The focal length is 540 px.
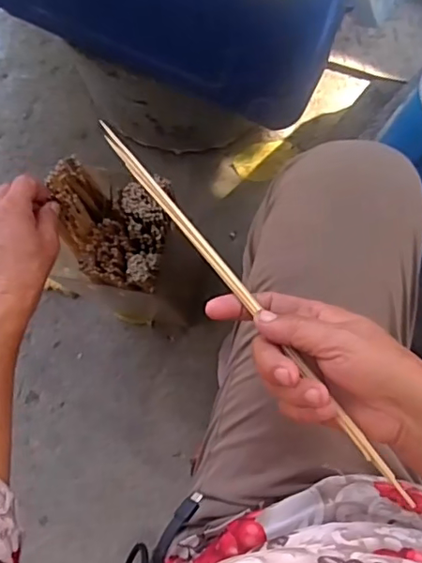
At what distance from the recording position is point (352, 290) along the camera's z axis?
396 mm

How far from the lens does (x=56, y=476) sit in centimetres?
84.2

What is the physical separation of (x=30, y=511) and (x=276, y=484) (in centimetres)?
56.8

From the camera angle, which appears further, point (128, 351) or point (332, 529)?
point (128, 351)

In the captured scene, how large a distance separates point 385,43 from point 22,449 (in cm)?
87.9

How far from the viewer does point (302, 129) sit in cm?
92.0

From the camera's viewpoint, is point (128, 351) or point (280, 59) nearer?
point (280, 59)

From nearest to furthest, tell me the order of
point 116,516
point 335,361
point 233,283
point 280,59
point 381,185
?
point 335,361, point 233,283, point 381,185, point 280,59, point 116,516

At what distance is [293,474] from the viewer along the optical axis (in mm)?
394

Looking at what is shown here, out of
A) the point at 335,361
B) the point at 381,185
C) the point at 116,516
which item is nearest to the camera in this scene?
the point at 335,361

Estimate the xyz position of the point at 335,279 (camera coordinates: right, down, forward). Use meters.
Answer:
(0.092, -0.001, 0.396)

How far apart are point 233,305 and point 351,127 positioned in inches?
21.83

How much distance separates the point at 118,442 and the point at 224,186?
1.486ft

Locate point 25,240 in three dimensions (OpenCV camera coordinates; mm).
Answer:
(-157, -32, 488)

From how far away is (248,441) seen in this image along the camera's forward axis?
404 mm

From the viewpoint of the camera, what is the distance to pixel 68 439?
861mm

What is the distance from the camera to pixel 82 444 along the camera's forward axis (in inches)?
33.83

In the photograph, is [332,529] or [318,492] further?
[318,492]

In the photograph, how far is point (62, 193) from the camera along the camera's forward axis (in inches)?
21.55

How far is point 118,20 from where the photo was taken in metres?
0.63

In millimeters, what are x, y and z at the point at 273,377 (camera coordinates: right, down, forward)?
(37, 58, 314)

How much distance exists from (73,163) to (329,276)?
307mm

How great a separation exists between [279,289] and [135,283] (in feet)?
0.76
